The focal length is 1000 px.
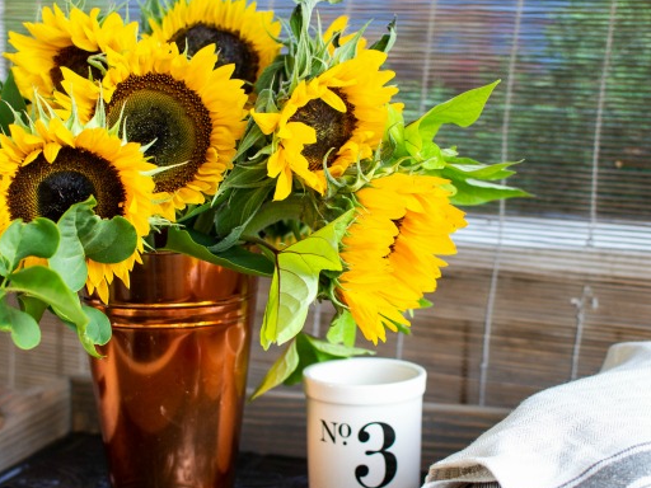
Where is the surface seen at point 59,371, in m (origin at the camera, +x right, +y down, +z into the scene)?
(-0.30, 0.14, 1.12)

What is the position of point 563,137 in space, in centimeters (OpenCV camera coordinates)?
(22, -10, 95)

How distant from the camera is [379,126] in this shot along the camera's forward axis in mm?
688

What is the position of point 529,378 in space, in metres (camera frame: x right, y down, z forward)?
(0.20, 0.13, 0.98)

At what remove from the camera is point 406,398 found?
0.77 meters

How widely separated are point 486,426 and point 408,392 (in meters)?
0.15

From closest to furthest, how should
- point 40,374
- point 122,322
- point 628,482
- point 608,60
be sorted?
1. point 628,482
2. point 122,322
3. point 608,60
4. point 40,374

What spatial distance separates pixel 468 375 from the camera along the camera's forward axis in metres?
1.00

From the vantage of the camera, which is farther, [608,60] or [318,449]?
[608,60]

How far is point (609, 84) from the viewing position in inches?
36.7

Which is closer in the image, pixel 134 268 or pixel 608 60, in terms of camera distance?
pixel 134 268

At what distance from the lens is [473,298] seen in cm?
99

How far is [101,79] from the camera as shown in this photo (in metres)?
0.69

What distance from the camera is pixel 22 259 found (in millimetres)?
589

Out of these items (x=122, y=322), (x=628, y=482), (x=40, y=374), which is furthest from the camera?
(x=40, y=374)

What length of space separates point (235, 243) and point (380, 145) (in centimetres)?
13

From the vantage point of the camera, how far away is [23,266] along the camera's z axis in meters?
0.60

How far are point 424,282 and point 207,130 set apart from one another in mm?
182

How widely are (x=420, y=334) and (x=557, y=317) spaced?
14 centimetres

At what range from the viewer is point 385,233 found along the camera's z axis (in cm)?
67

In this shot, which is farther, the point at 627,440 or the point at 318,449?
the point at 318,449

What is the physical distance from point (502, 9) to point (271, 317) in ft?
1.49

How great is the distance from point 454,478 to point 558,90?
0.45 metres
